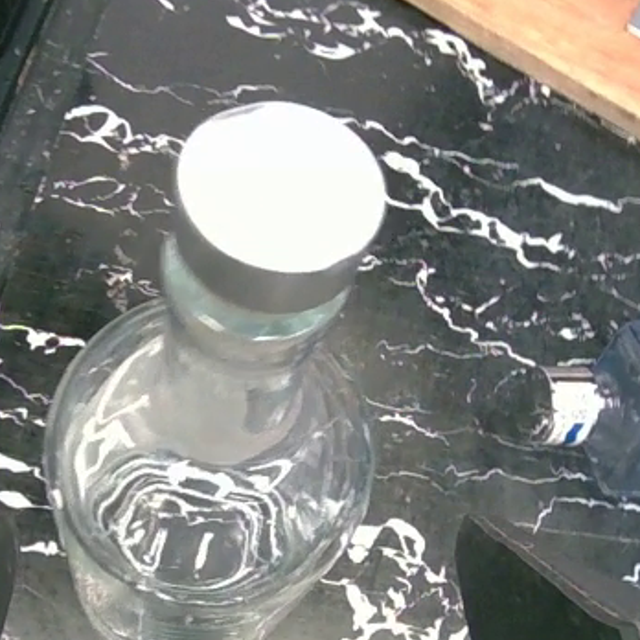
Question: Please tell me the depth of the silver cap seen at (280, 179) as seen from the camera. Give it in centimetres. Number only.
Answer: 12.4

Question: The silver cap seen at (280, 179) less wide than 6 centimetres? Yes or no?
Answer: Yes.

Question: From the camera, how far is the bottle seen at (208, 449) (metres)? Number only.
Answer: 0.183

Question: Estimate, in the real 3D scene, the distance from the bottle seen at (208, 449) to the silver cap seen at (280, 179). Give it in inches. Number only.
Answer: 2.9

